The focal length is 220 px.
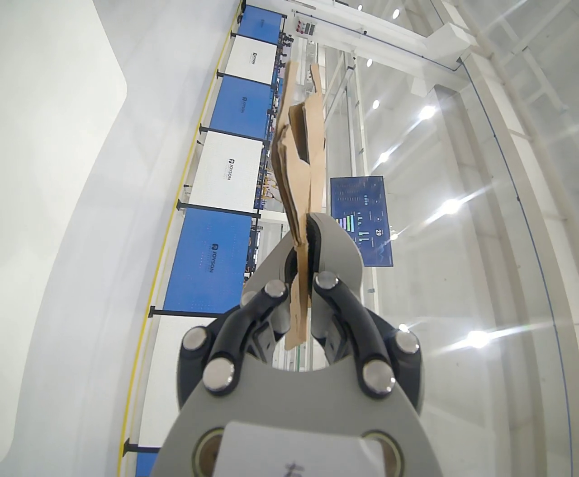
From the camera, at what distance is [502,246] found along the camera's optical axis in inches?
120.81

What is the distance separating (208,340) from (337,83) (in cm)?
661.9

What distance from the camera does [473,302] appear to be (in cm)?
310.7

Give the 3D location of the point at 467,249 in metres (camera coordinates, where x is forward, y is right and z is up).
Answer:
(3.320, 2.642, -0.308)

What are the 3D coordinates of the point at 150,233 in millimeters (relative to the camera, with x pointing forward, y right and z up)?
(2576, -1757, -45)

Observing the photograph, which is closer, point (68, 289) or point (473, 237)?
point (68, 289)

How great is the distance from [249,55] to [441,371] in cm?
670.0

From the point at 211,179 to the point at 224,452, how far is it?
3.775 meters

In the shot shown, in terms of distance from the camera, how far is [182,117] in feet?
9.896

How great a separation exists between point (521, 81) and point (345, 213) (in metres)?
3.417

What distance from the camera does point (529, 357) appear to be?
254.8 centimetres

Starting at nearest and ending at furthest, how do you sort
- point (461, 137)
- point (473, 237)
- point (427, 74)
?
1. point (473, 237)
2. point (461, 137)
3. point (427, 74)

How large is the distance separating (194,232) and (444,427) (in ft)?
15.418

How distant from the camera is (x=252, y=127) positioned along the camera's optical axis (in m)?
4.031

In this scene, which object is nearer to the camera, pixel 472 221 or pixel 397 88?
pixel 472 221

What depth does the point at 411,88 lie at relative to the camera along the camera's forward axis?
4508mm

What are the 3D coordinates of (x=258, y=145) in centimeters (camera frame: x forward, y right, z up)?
(386.4, -65.7, 151.0)

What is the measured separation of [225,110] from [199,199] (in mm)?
1893

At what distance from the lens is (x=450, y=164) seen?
12.340 ft

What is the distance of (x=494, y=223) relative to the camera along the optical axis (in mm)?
3185

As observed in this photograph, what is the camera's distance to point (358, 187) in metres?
4.089

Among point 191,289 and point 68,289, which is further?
point 191,289

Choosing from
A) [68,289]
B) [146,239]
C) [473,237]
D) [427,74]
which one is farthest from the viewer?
[427,74]
